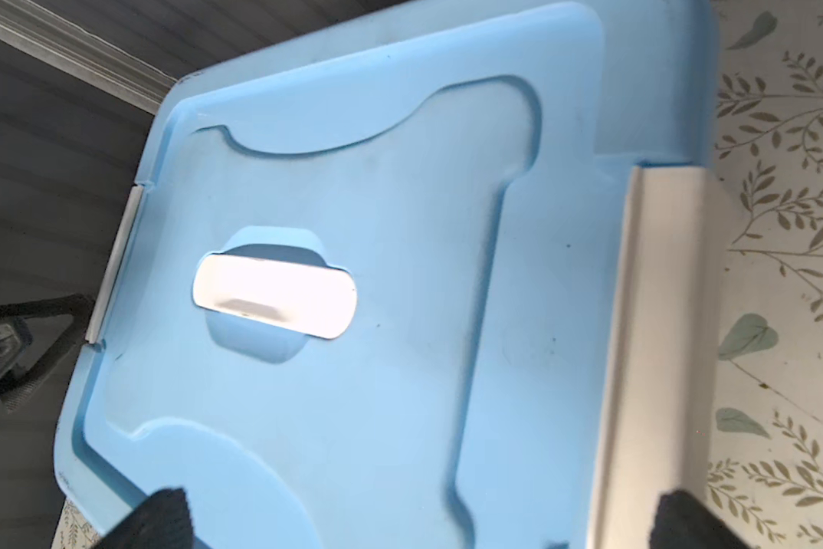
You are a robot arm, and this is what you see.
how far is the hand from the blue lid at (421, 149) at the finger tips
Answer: 4.7 in
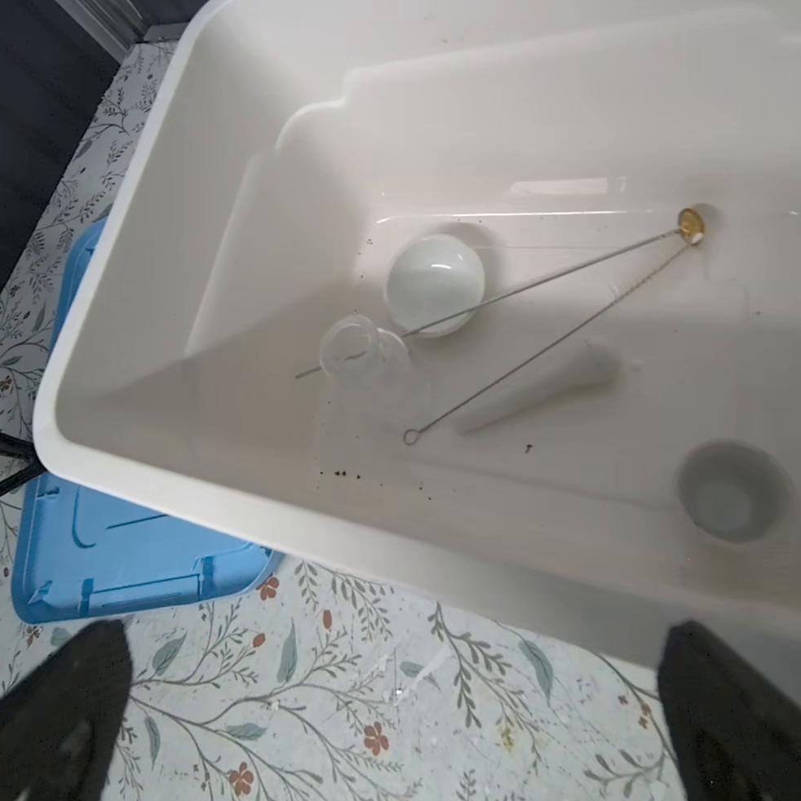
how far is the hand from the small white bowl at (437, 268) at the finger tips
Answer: 11.0 in
